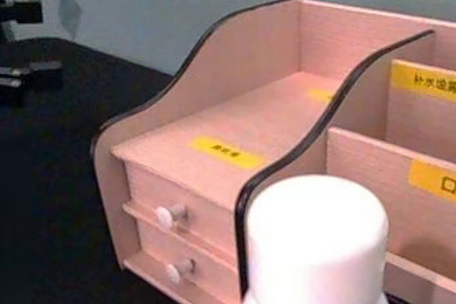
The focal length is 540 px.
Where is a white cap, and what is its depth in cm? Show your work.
Position in the image: (317, 229)
Edge pixels: (248, 251), (385, 251)
Apparent size = 385 - 248 = 137 px
Real size ~ 3.3 cm
Distance = focal length * real size / apparent size = 540 * 3.3 / 137 = 13.0 cm
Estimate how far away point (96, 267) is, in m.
0.346
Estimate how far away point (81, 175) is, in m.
0.450
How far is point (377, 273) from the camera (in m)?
0.133
